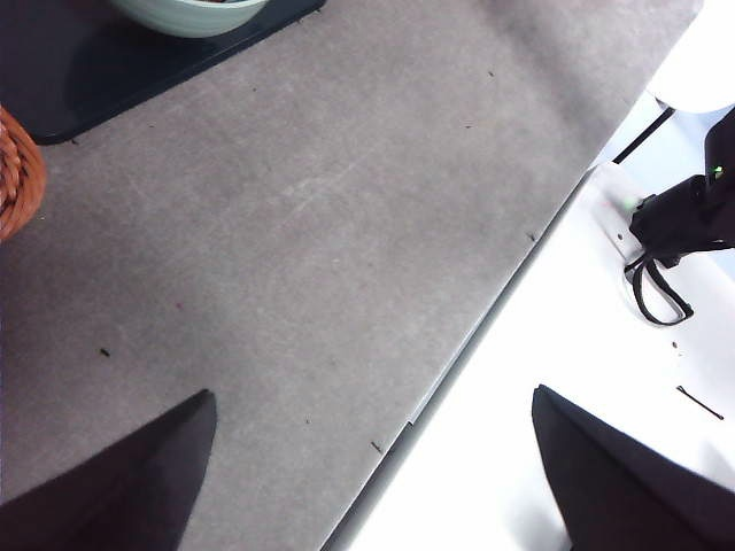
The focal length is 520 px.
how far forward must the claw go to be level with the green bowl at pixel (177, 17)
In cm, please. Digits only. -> 21.3
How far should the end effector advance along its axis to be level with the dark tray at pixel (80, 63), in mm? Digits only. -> 228
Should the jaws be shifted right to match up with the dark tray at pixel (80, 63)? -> No
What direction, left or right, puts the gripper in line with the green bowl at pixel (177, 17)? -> left
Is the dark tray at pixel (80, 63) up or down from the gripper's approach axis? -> up
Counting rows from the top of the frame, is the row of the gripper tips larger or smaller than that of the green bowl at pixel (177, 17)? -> Larger
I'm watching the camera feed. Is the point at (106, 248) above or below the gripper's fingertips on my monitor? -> Above
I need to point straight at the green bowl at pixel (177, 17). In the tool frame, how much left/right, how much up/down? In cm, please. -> left 11.0; up 10.3
